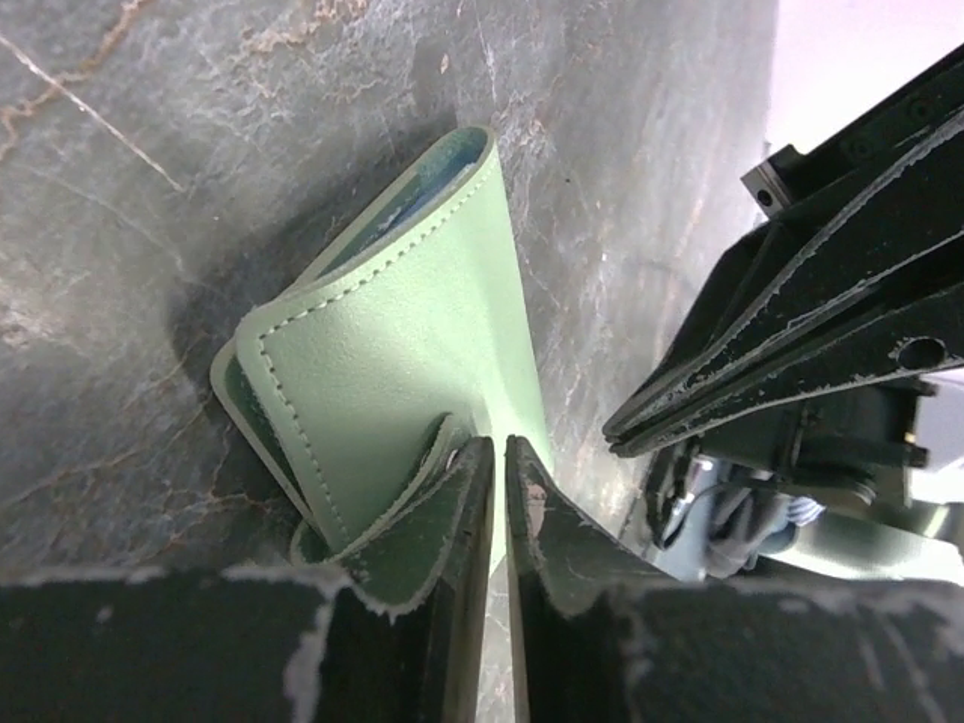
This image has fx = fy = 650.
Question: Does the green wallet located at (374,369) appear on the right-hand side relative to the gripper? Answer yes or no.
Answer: no

